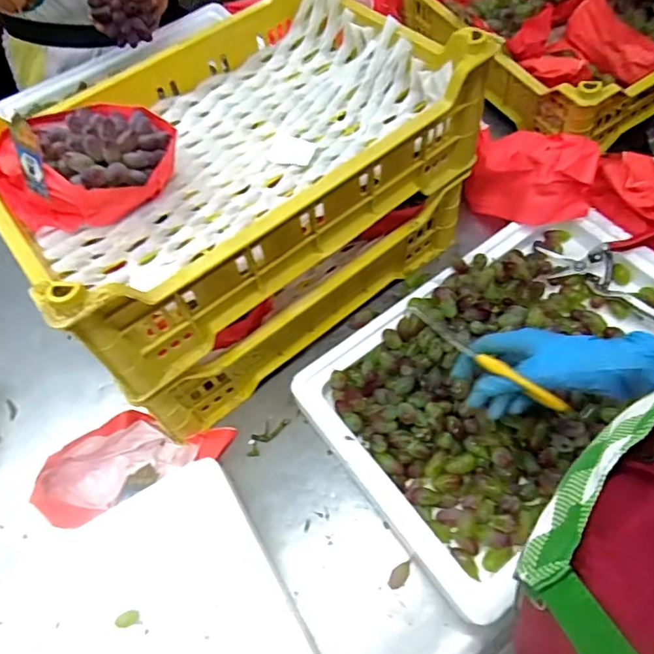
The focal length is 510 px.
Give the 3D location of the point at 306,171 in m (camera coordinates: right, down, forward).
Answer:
(-0.022, -0.165, 0.546)

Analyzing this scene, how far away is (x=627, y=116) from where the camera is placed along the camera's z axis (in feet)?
2.270

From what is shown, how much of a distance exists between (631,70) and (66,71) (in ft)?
2.764

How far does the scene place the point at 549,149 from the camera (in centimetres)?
59.8

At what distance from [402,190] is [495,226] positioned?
0.211 m

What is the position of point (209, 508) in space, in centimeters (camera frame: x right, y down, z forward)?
(-12.4, 19.1, 54.2)

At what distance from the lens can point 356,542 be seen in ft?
1.762

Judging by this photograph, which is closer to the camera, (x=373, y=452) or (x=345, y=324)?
(x=373, y=452)

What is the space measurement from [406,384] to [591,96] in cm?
41.0

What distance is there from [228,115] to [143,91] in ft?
0.357

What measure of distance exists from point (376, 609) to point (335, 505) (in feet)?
0.352

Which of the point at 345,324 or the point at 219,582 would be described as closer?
the point at 219,582

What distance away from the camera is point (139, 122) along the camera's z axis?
0.500m

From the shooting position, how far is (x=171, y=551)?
52.4cm

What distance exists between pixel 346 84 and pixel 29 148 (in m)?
0.337

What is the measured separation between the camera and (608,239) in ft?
2.105

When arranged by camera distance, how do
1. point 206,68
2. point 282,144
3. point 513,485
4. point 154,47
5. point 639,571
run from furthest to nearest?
point 154,47
point 206,68
point 282,144
point 513,485
point 639,571

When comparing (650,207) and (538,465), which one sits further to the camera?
(650,207)

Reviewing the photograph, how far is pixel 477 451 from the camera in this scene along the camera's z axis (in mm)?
529

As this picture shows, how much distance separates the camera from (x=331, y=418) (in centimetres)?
56.1

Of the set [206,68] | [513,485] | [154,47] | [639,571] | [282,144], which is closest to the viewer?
[639,571]

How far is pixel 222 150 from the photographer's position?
578mm

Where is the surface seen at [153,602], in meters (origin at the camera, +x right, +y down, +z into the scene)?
(-0.169, 0.268, 0.502)
